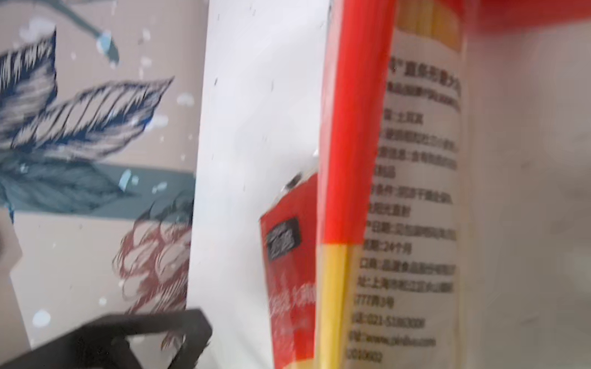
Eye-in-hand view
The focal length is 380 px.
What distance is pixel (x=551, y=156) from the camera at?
128 mm
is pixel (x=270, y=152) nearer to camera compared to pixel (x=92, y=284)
yes
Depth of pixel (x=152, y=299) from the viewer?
657 mm
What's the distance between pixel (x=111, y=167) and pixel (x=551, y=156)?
628 mm
